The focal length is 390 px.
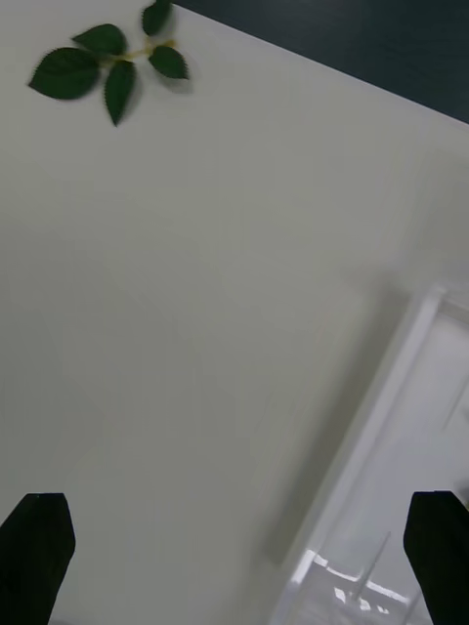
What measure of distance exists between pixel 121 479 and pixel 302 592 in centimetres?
19.9

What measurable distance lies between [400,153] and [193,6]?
247mm

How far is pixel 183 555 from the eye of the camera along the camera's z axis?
1.223 feet

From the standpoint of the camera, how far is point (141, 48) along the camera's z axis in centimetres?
35.7

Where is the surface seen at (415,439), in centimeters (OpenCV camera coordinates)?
(16.3, 11.0, 33.3)

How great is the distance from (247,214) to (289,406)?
18.3 centimetres

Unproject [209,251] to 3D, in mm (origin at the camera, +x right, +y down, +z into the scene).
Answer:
(-19, -58, 360)

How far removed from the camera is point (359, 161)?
34.2 cm

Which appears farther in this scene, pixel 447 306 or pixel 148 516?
pixel 148 516

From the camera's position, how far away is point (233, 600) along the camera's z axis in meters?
0.369

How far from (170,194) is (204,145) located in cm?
5.6

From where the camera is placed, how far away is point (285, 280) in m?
0.353

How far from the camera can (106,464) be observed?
0.379 metres

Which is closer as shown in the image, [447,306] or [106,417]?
[447,306]

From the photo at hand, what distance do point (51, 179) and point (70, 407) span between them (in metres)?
0.227

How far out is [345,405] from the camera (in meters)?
0.351

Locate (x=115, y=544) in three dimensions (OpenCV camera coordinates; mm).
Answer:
(-114, 231, 380)

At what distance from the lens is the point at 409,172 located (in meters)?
0.337

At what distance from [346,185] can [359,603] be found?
0.379 m

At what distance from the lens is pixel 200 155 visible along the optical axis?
0.358 meters

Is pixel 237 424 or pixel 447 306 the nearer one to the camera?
pixel 447 306
